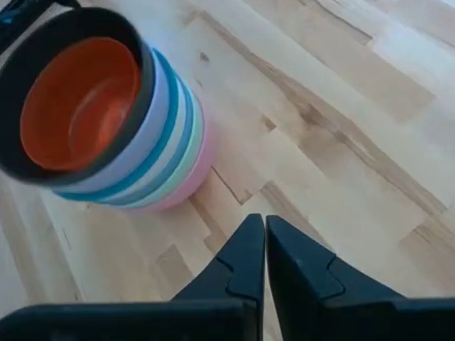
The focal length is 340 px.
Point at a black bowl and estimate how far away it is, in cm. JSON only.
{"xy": [84, 23], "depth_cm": 28.5}
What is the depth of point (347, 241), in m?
0.316
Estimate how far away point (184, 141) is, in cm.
28.9
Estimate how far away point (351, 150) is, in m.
0.341
